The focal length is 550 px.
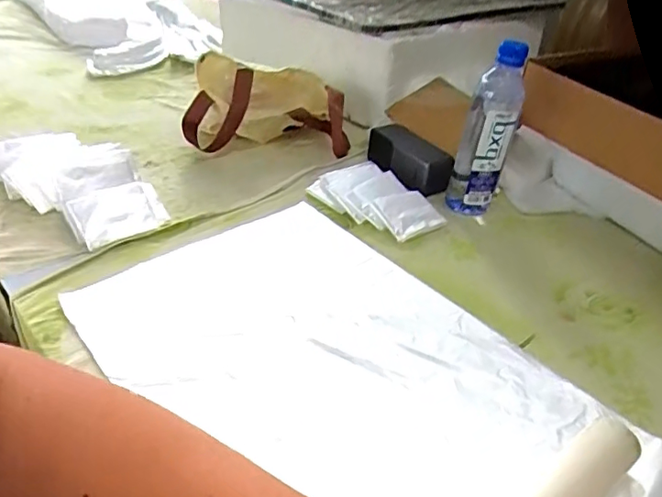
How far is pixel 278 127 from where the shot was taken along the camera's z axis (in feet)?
2.732

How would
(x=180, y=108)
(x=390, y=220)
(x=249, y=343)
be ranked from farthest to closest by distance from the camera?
(x=180, y=108), (x=390, y=220), (x=249, y=343)

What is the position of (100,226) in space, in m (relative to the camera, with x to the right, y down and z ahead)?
(-0.247, -0.023, 0.589)

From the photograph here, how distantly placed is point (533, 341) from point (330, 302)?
0.665 feet

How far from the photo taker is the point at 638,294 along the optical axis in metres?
0.606

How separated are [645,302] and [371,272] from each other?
298 mm

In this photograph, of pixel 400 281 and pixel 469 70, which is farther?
pixel 469 70

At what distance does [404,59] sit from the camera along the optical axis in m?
0.849

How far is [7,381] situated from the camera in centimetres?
24.8

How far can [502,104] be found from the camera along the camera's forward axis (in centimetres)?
65.2

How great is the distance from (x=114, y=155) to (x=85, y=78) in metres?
0.426

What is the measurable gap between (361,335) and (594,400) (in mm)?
209

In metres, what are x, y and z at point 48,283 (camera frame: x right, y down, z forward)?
(-0.278, 0.035, 0.540)

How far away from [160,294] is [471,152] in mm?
406

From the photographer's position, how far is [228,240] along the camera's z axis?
2.044 feet

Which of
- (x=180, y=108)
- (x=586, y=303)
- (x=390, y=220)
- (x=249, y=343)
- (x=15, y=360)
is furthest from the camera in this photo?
(x=180, y=108)

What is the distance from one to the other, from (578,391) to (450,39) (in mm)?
586

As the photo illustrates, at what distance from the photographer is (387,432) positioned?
17.70 inches

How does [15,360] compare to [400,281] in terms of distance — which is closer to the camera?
[15,360]

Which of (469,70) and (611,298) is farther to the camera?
(469,70)

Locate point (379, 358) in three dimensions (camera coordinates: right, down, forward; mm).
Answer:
(44, 100, 496)

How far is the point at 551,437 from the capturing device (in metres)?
0.442

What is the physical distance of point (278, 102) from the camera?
2.800 ft
